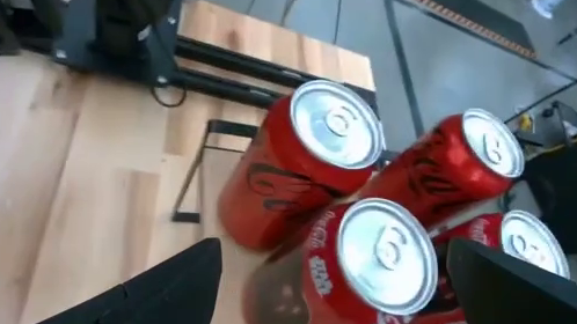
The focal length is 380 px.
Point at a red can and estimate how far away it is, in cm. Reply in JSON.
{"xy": [313, 153], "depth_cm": 17.8}
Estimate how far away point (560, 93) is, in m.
3.018
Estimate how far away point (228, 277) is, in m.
0.257
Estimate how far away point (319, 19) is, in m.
2.095
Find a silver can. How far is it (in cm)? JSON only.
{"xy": [336, 124], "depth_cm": 19.3}
